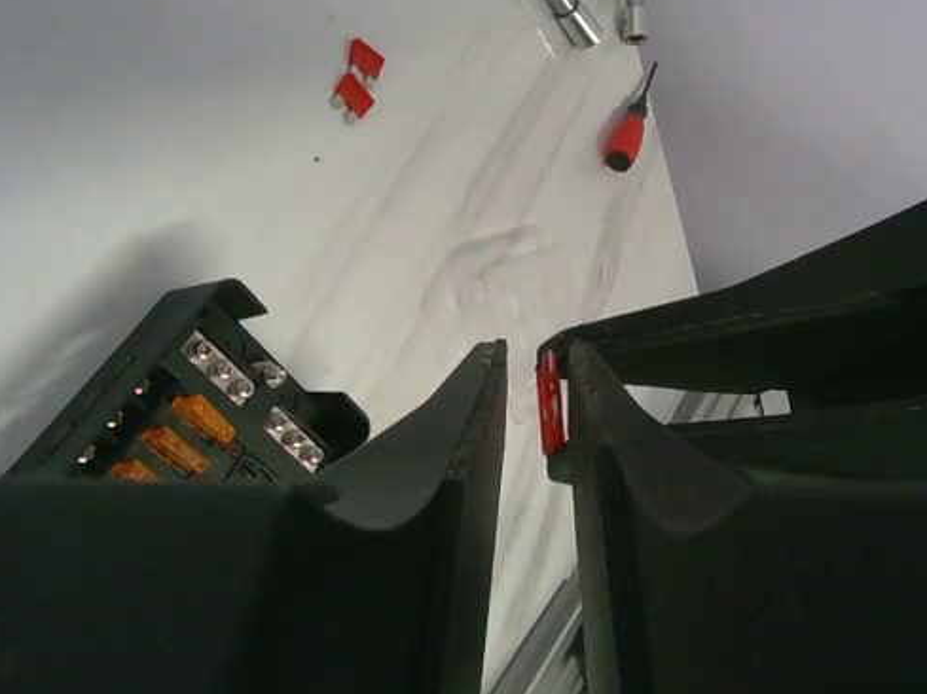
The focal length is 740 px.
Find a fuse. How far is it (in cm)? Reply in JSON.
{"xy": [198, 410], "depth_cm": 22.6}
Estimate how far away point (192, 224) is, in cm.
27.0
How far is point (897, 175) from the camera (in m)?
0.622
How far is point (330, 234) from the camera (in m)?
0.325
